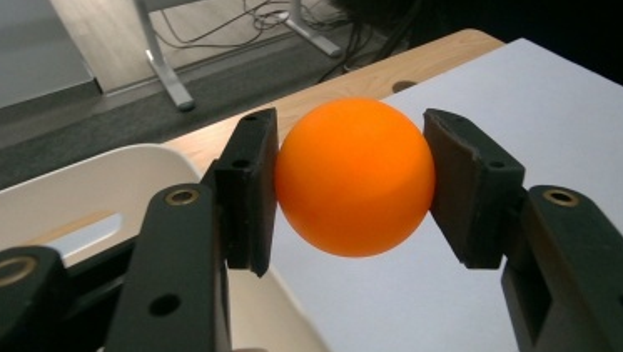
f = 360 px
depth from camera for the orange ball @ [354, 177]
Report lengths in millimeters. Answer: 92
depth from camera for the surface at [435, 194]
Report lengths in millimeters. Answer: 104
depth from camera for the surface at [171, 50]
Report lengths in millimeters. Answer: 1935
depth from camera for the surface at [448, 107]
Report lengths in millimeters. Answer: 477
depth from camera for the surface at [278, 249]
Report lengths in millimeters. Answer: 333
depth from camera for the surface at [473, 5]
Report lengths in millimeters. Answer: 1453
